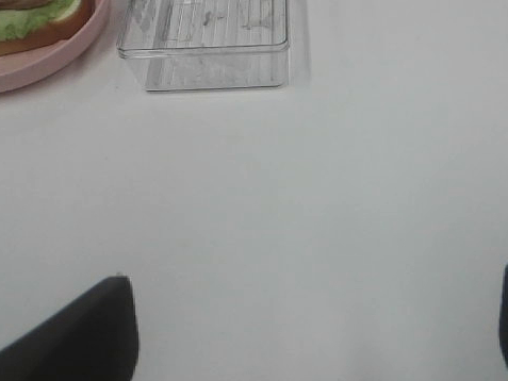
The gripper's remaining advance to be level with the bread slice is 15.1 in.
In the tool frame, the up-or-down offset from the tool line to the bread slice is 0.7 in up.
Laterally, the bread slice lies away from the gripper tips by 8.3 in left.
